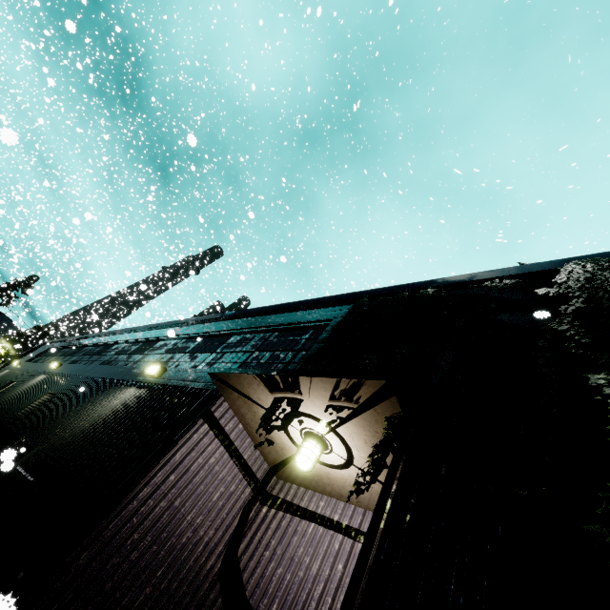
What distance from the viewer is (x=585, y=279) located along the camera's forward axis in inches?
130

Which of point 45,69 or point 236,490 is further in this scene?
point 45,69

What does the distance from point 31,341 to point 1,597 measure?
61653 mm

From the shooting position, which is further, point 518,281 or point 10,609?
point 518,281

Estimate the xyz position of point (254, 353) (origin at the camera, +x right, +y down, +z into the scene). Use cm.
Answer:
(-102, 98, 620)

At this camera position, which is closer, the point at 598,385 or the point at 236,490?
the point at 598,385

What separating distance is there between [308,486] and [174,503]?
2052 millimetres

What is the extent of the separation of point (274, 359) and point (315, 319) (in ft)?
3.73

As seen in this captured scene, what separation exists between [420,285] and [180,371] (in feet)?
17.0

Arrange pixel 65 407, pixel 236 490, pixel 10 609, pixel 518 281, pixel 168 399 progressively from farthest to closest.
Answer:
pixel 65 407 > pixel 168 399 > pixel 236 490 > pixel 518 281 > pixel 10 609

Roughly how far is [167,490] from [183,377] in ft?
8.01

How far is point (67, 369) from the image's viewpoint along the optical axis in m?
11.6

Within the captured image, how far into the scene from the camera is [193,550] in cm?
425

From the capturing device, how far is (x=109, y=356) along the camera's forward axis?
11180 mm

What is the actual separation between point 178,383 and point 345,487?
368 centimetres

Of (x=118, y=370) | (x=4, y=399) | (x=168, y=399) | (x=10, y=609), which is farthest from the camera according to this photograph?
(x=4, y=399)

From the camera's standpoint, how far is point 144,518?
12.6 ft

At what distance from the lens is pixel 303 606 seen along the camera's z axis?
12.2 feet

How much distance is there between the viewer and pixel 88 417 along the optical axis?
6.45 metres

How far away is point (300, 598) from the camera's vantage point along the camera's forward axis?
12.5 ft

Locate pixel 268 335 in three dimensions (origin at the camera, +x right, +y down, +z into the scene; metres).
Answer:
(-0.81, 0.68, 6.70)

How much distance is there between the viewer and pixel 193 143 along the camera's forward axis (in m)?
4.18

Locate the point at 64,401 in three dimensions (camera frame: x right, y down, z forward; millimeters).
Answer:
(-6430, 2585, 8148)
